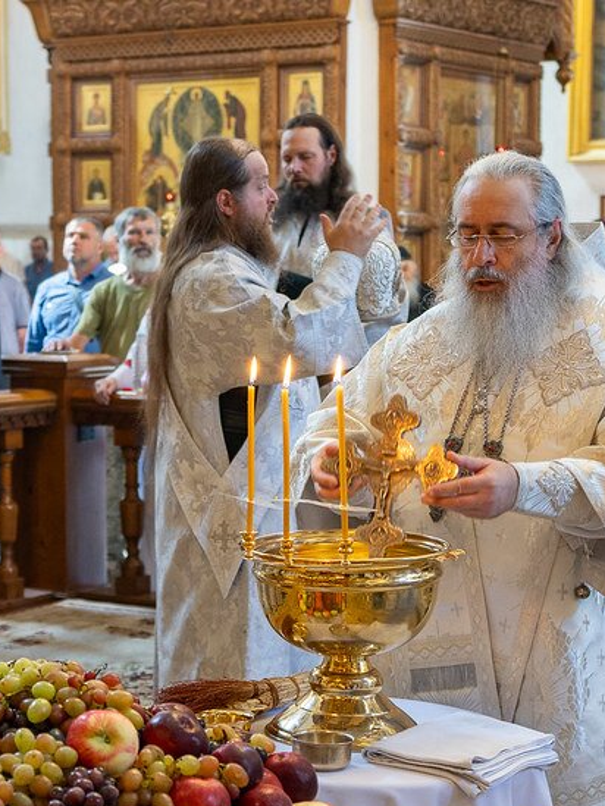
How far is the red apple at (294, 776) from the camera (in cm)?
244.1
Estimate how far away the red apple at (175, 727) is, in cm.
235.0
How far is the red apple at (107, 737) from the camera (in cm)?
227.0
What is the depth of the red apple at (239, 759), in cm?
236.1
